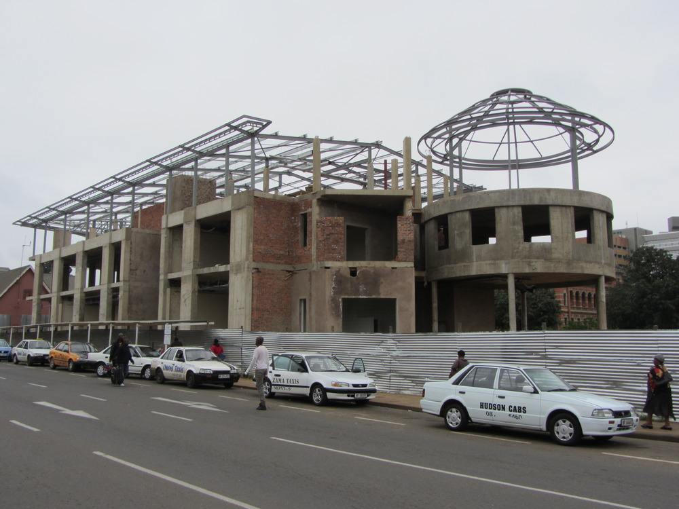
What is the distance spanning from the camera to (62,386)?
20531 millimetres

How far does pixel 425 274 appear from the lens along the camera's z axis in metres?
35.1

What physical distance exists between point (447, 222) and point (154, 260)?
19642 millimetres

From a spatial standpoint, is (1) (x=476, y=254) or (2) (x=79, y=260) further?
(2) (x=79, y=260)

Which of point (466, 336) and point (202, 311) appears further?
point (202, 311)

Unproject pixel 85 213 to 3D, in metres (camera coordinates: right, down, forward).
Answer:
(-20.12, -3.25, 49.25)

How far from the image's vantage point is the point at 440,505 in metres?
6.65

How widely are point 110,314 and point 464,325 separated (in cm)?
2432

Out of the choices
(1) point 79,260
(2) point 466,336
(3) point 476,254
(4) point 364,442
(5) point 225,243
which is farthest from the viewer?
(1) point 79,260

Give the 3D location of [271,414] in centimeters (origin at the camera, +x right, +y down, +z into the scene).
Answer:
(-161, 380, 1480)

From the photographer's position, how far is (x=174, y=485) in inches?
287

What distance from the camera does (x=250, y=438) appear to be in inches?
431

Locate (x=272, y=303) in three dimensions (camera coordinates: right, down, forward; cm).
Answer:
(-329, 239, 3064)

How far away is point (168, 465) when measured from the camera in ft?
27.6

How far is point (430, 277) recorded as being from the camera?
34562 mm

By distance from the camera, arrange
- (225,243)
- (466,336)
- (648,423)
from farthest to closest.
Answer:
(225,243), (466,336), (648,423)

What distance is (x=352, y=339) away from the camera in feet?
71.1

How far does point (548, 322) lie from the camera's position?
67.0 m

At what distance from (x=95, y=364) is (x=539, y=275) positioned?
21.6 m

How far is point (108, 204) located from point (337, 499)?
42.0 meters

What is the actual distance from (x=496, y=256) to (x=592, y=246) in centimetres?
486

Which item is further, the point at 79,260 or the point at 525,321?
the point at 79,260

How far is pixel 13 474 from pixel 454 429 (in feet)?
26.9
